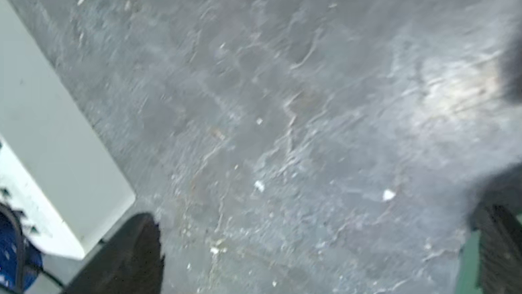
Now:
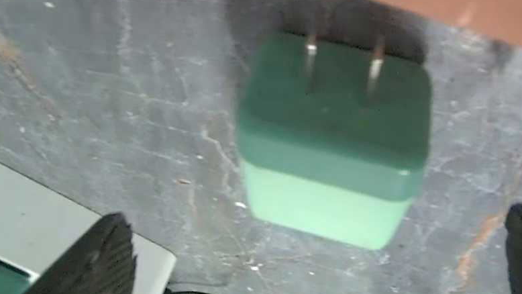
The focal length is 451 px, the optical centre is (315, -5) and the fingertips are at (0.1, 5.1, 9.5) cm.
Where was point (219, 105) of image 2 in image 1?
[331, 85]
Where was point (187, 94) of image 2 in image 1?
[305, 58]
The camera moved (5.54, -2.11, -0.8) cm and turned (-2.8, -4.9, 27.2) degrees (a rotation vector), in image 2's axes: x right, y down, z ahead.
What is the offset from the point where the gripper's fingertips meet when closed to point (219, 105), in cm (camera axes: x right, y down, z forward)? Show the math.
In image 1: (331, 85)
Lens distortion: small
With the camera's turn undone = (331, 85) rotated by (2.8, 4.9, -27.2) degrees = (403, 38)
Parallax in x = 403 - 219 = 184 px
Pixels from centre = 403 - 315 = 88 px
Depth = (focal length * move right - pixels from centre * move ahead) / parallax = (451 * 5.54 - 88 * (-0.8)) / 184 = (2498.54 - (-70.4)) / 184 = 2568.94 / 184 = 14.0 cm
Right of the camera ~ -3.0 cm
Down from the camera ~ 3.2 cm
Offset = (right, down, depth) - fingertips = (-3.0, 3.2, 14.0) - (0.1, 5.1, 9.5) = (-3.1, -1.9, 4.5) cm
Between the fingers? no
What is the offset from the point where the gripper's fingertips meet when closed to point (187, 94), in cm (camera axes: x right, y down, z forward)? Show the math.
In image 1: (305, 58)
Lens distortion: small
With the camera's turn undone = (305, 58) rotated by (2.8, 4.9, -27.2) degrees = (367, 25)
Parallax in x = 367 - 187 = 180 px
Pixels from centre = 367 - 315 = 52 px
Depth = (focal length * move right - pixels from centre * move ahead) / parallax = (451 * 5.54 - 52 * (-0.8)) / 180 = (2498.54 - (-41.6)) / 180 = 2540.14 / 180 = 14.1 cm
Right of the camera ~ -4.0 cm
Down from the camera ~ 2.9 cm
Offset = (right, down, depth) - fingertips = (-4.0, 2.9, 14.1) - (0.1, 5.1, 9.5) = (-4.1, -2.2, 4.6) cm
Between the fingers? no
